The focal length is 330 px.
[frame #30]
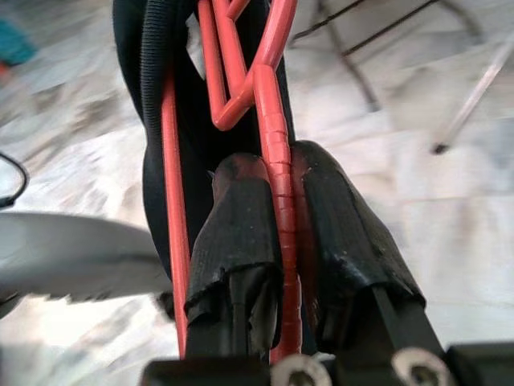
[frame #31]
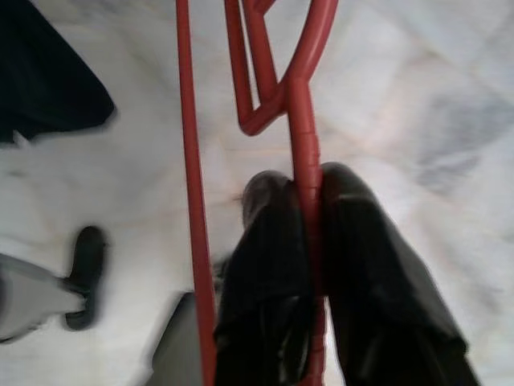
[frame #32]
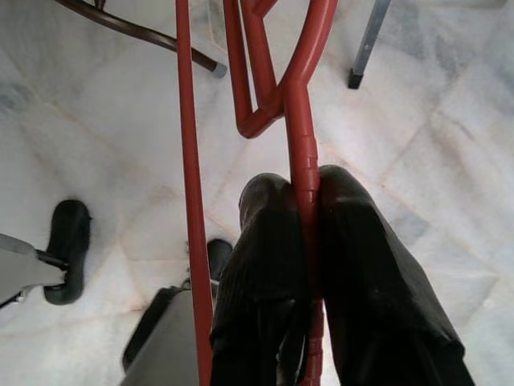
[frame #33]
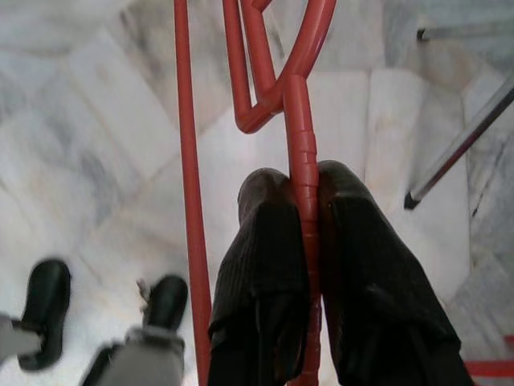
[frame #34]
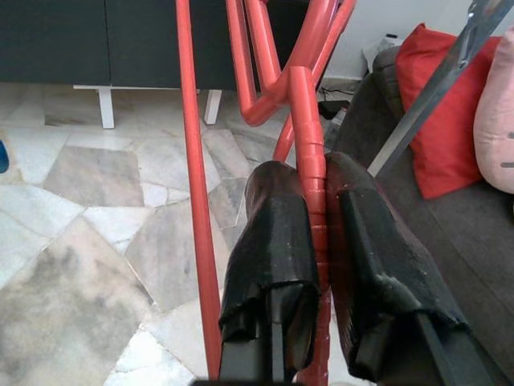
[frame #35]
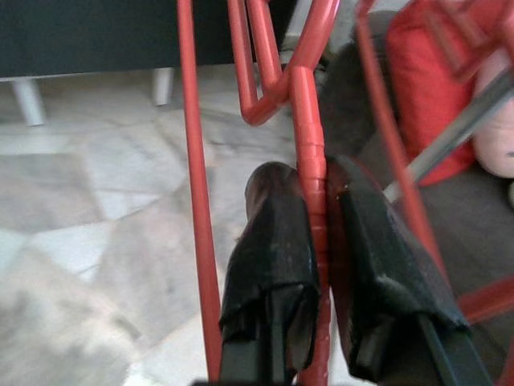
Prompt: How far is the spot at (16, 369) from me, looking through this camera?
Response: About 57.7 cm

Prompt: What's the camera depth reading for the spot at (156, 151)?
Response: About 101.0 cm

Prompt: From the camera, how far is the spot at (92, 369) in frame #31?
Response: About 56.8 cm

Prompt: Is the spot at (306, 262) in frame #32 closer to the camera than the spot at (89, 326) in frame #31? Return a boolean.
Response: True

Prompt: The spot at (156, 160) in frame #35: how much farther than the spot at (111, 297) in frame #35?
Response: About 28.6 cm

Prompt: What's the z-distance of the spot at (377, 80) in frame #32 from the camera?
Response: About 65.1 cm

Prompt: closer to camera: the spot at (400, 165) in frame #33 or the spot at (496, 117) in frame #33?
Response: The spot at (496, 117) in frame #33

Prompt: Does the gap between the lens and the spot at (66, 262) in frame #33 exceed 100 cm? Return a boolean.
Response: False

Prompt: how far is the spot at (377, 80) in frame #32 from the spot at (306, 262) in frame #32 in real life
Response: About 67.7 cm

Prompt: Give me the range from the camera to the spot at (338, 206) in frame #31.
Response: About 6.9 cm

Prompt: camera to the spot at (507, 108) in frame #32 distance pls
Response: About 67.6 cm

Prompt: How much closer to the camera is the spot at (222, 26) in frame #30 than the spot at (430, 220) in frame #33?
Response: 59.7 cm

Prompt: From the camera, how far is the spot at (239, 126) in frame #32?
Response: About 12.7 cm

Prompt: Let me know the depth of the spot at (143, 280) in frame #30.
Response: About 37.6 cm

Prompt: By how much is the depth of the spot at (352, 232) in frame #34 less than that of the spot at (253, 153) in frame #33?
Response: 61.7 cm

